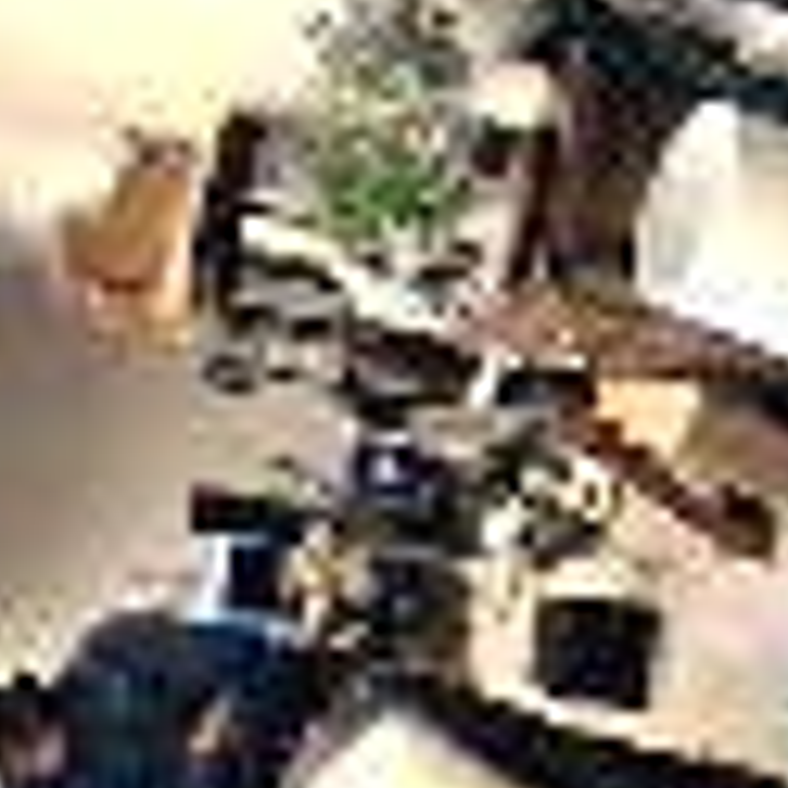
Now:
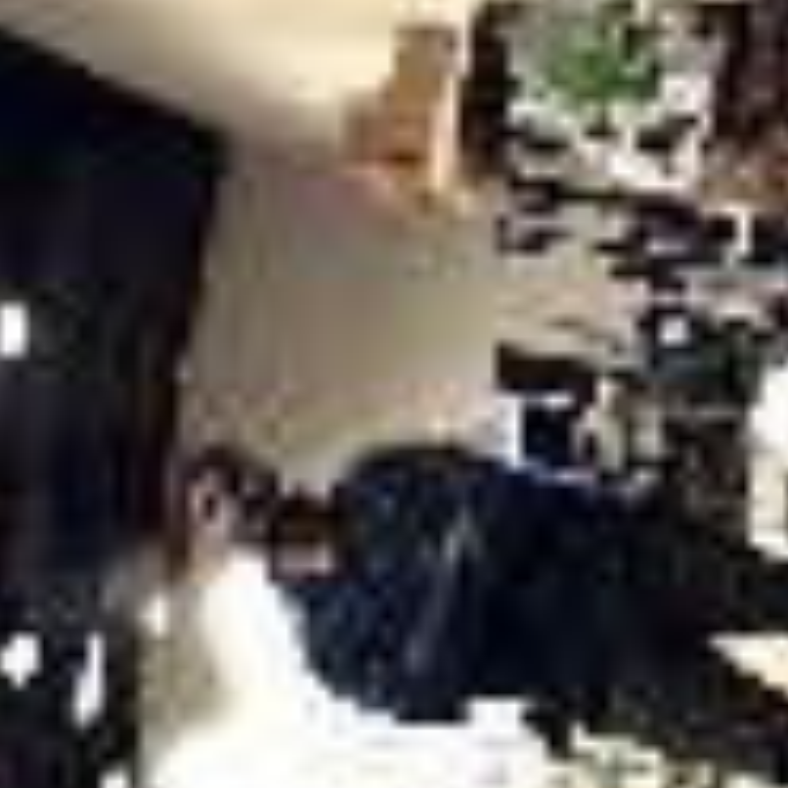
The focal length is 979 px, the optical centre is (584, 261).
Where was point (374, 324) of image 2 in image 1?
[65, 462]
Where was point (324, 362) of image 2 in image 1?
[4, 503]
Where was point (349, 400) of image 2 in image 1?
[33, 541]
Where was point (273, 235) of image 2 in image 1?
out of view
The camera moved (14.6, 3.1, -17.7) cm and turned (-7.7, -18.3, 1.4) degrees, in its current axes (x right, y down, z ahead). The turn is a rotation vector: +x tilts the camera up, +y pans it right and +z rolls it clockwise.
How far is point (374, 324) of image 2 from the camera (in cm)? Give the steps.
Same point in image 1: (65, 462)
Lens distortion: too large to triangulate
Depth by eye ≈ 616.4 cm
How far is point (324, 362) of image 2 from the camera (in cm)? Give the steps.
Same point in image 1: (4, 503)
Lens distortion: too large to triangulate
Depth by eye ≈ 616.6 cm
